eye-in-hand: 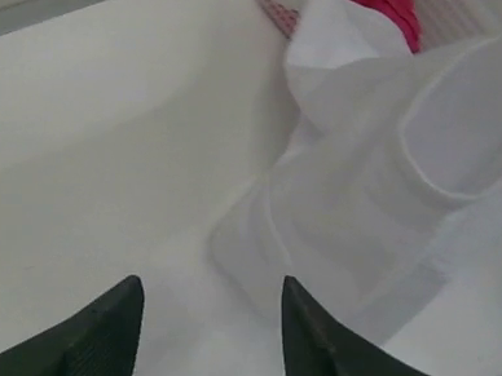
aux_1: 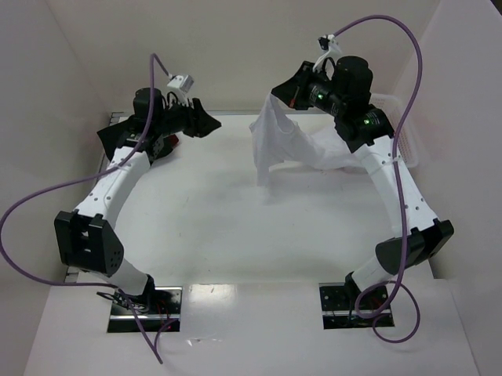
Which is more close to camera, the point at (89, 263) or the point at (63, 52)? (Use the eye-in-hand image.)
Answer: I'd say the point at (89, 263).
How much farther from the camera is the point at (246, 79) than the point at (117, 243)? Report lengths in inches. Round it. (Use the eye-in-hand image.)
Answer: That's about 6 inches.
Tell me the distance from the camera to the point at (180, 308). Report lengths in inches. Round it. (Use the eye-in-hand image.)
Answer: About 18 inches from the camera.
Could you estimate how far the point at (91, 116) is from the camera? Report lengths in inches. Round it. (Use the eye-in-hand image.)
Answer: 20 inches or so.
